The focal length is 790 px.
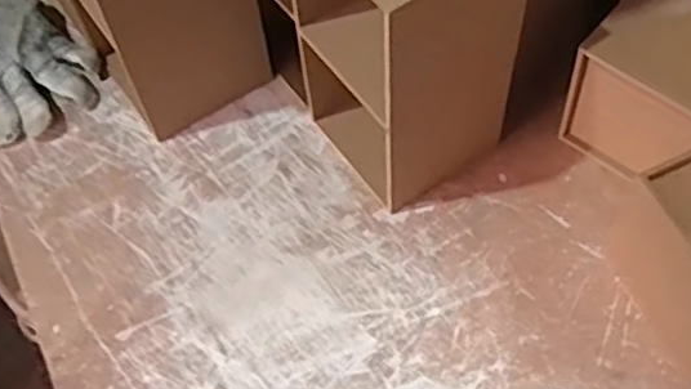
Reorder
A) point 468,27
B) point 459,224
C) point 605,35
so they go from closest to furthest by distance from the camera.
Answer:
point 468,27 → point 605,35 → point 459,224

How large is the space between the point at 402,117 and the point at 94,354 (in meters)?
0.268

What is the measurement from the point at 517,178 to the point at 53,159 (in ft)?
1.210

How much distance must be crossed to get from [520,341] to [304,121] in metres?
0.247

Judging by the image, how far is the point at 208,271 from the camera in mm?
586

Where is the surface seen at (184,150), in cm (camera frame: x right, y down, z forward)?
(-12.8, -3.6, 64.7)

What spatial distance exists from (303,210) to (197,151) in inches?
4.12

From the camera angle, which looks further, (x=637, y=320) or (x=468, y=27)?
(x=637, y=320)

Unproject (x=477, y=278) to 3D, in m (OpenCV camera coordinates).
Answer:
(0.096, 0.061, 0.568)

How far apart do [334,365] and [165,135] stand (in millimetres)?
236

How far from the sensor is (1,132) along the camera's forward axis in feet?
2.162

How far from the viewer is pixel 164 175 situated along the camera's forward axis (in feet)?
2.091

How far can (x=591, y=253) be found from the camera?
573 millimetres

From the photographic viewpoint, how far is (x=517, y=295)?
0.559 m

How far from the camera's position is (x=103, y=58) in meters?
0.681

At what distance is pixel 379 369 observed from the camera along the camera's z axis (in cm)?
53.8

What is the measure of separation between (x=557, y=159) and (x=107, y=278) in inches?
13.88

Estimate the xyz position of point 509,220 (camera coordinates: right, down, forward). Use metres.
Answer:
(0.124, 0.020, 0.591)

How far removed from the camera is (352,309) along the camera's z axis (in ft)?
1.846

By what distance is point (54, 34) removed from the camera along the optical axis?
693 mm

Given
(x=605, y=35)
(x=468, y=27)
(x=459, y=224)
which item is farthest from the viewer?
(x=459, y=224)

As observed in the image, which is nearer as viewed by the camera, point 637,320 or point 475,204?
point 637,320

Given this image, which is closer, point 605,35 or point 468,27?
point 468,27
